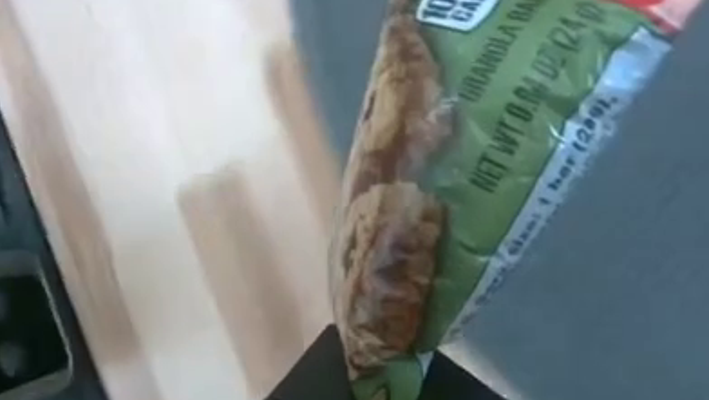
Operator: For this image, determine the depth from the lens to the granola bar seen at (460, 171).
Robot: About 0.075 meters.
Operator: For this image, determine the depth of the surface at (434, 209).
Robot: About 0.077 meters.
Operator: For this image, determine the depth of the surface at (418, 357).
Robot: About 0.080 meters.
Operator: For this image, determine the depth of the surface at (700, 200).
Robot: About 0.147 meters.
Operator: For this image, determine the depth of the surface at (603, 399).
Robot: About 0.152 meters.
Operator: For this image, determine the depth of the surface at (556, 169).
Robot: About 0.074 meters.
